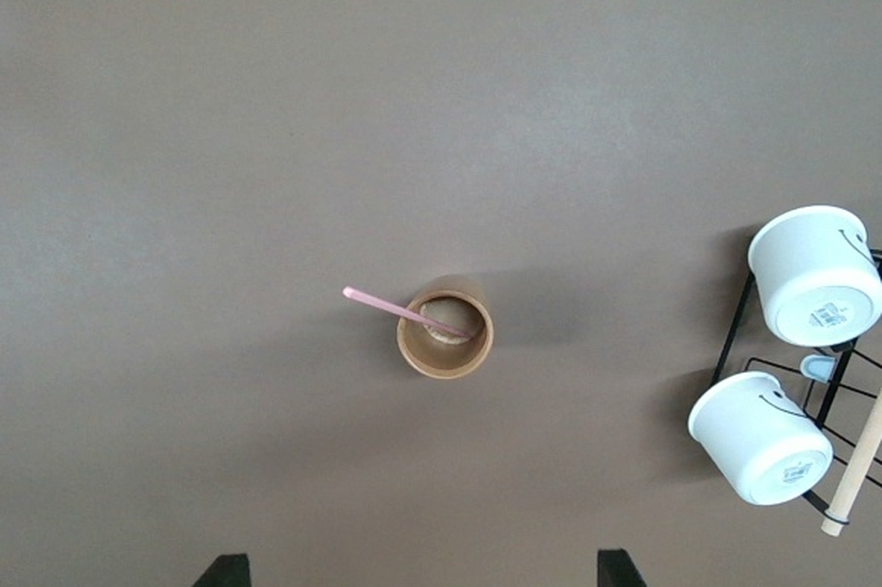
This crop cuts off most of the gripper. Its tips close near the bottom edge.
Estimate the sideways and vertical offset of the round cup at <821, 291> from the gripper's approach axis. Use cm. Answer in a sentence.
The sideways and vertical offset from the gripper's axis to the round cup at <821, 291> is 29.1 centimeters right and 6.8 centimeters up.
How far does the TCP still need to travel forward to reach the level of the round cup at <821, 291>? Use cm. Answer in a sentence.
The remaining forward travel before the fingers are even with the round cup at <821, 291> is 29.9 centimeters.
